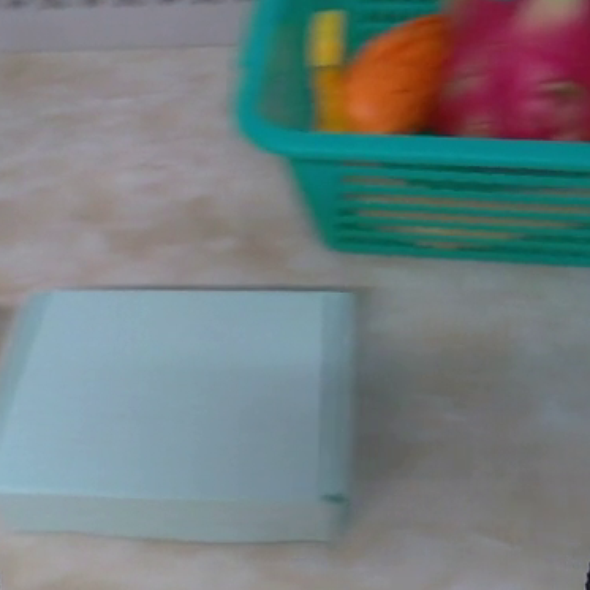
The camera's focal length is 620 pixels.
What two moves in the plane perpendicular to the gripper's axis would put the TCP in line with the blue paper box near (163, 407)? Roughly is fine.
Left by 5 cm, then down by 7 cm.
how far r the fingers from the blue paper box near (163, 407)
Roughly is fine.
17 cm.
